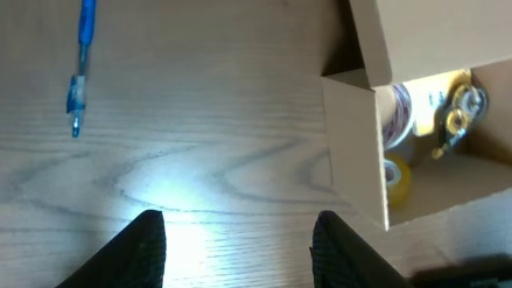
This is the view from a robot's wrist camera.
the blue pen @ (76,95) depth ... 13.6 inches
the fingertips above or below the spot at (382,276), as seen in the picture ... Above
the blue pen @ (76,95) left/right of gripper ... Left
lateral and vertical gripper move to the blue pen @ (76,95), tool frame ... Left: 5.7 inches / down: 3.1 inches
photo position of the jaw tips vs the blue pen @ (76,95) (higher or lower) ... Lower
